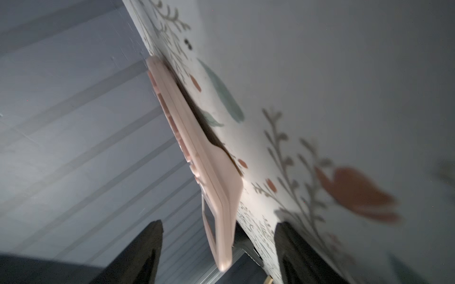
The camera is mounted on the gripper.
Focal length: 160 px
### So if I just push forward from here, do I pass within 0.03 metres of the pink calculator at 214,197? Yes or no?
yes

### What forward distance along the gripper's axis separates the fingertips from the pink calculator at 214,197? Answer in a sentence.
The forward offset of the pink calculator at 214,197 from the gripper's fingertips along the approach axis is 11 millimetres.

